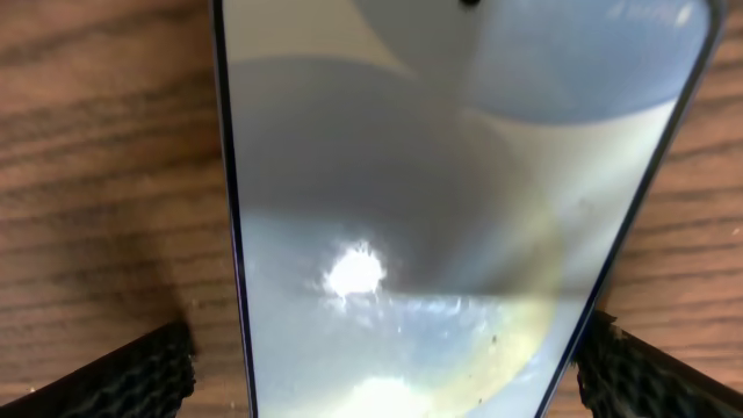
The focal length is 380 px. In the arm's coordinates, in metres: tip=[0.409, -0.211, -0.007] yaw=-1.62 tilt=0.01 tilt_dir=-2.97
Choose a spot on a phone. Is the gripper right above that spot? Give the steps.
Phone: at (395, 389)
Spot straight below the gripper: (368, 343)
Offset right in the image ~ 0.006 m
Offset up in the image ~ -0.010 m
Image right, in the arm's axes = (cos(yaw), sin(yaw)) = (cos(-1.62), sin(-1.62)) = (-0.049, -0.999)
Image up, in the arm's axes = (-sin(yaw), cos(yaw)) = (0.999, -0.049)
Move = offset right * image right + offset up * image up = 0.006 * (-0.049, -0.999) + (-0.010) * (0.999, -0.049) = (-0.010, -0.006) m
Goal = tip + move = (0.409, -0.211) + (-0.010, -0.006) = (0.399, -0.217) m
Distance to move = sqrt((-0.010)**2 + (-0.006)**2) = 0.012 m
Lined up (within 0.02 m)? 0.012 < 0.02, so yes
